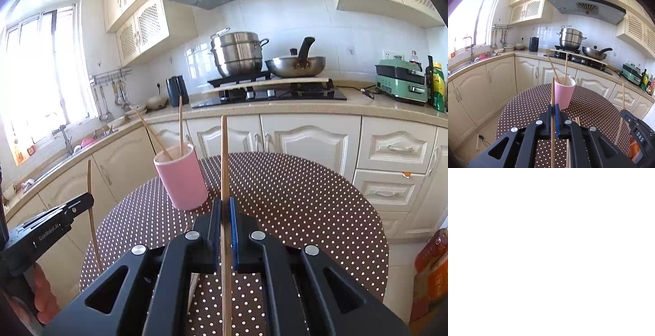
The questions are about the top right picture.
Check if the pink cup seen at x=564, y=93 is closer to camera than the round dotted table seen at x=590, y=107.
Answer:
Yes.
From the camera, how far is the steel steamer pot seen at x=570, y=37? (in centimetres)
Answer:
Roughly 75.8 centimeters.
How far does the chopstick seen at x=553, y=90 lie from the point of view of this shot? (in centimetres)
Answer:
Estimated at 15.6 centimeters.
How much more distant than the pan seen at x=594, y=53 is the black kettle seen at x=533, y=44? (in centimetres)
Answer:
Something like 34.5 centimeters.
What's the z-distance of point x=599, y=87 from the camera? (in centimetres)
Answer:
Looks like 67.4 centimeters.
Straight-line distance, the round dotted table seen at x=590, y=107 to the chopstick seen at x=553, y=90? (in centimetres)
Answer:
Roughly 27.6 centimeters in a straight line.
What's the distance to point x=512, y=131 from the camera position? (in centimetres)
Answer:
6.1 centimeters or so.
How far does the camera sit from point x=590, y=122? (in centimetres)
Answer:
The camera is 26.4 centimeters from point x=590, y=122.
